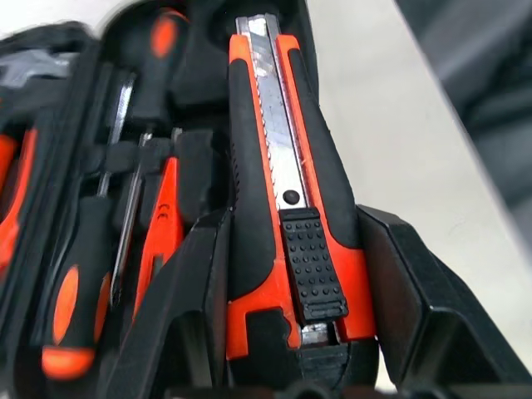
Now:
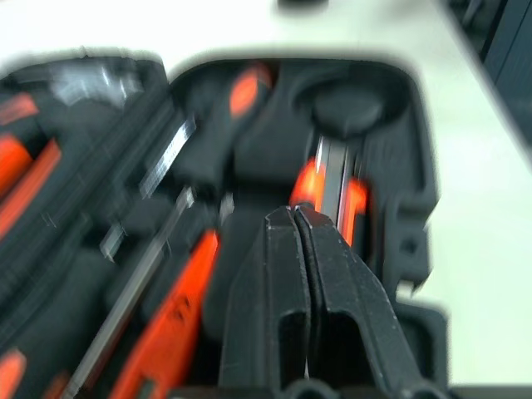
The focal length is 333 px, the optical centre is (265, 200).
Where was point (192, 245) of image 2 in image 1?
[160, 168]
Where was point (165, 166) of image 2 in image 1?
[121, 117]
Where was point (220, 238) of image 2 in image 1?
[178, 157]
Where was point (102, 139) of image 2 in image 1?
[64, 110]
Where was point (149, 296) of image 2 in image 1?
[143, 212]
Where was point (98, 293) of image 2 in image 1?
[108, 220]
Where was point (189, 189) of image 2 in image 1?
[146, 131]
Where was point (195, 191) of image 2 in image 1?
[151, 130]
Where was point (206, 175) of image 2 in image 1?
[155, 115]
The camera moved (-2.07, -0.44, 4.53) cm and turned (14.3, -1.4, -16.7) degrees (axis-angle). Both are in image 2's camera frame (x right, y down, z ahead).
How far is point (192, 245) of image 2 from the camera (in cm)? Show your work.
In image 1: (160, 168)
Lens distortion: small
Corrected for the turn = (160, 168) rotated by (-14.3, 1.4, 16.7) degrees = (171, 223)
Shift in y = 223 - 245 = -22 px
Pixels from centre = 223 - 200 = 23 px
Depth = (focal length * move down - pixels from centre * move ahead) / shift = (333 * (-0.44) - 23 * 4.53) / (-22) = (-146.52 - 104.19) / (-22) = -250.71 / (-22) = 11.4 cm
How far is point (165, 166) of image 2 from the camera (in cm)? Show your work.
In image 1: (121, 117)
Lens distortion: small
Corrected for the turn = (121, 117) rotated by (-14.3, 1.4, 16.7) degrees = (153, 167)
Shift in x = 153 - 165 = -12 px
Pixels from centre = 153 - 265 = -112 px
Depth = (focal length * move right - pixels from centre * move ahead) / shift = (333 * (-2.07) - (-112) * 4.53) / (-12) = (-689.31 - (-507.36)) / (-12) = -181.95 / (-12) = 15.2 cm
